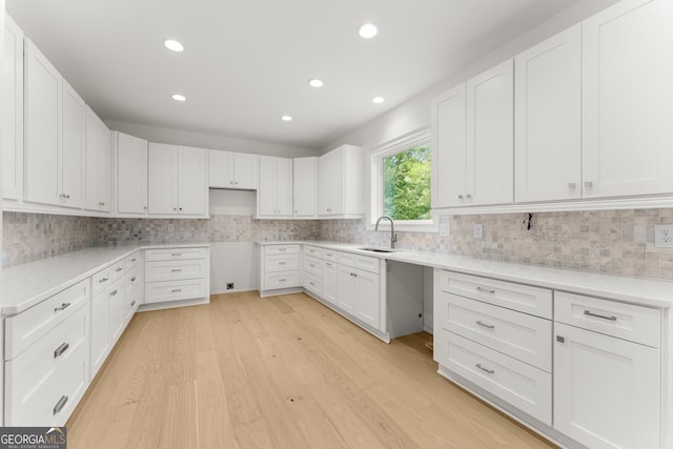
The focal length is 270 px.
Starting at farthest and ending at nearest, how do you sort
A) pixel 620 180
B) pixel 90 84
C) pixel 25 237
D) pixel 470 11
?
pixel 90 84 → pixel 25 237 → pixel 470 11 → pixel 620 180

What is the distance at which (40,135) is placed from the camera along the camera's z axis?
5.72ft

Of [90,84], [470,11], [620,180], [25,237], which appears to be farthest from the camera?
[90,84]

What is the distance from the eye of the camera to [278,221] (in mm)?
5023

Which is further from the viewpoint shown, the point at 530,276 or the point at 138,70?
the point at 138,70

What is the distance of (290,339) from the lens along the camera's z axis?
9.07 feet

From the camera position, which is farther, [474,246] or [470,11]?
[474,246]

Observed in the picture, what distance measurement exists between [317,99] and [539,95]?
2.18 meters

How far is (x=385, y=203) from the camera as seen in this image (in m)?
3.76

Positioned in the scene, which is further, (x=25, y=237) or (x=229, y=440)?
(x=25, y=237)

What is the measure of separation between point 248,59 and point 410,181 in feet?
6.95

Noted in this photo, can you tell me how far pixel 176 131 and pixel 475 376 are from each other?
478 centimetres

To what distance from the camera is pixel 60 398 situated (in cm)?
147

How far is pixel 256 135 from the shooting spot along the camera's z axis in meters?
4.42

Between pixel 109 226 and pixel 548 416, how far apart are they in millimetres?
4993

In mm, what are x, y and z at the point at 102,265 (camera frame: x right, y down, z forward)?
(-1783, 312, 2084)

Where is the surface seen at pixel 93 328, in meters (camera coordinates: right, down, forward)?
(-1.72, 0.74, 1.93)

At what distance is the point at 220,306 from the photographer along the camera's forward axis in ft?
12.5

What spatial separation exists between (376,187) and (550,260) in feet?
7.45

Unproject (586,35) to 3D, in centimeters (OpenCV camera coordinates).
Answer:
(135, -102, 148)

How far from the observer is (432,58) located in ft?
7.71

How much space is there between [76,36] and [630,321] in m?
3.79

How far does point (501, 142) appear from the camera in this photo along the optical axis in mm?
1905
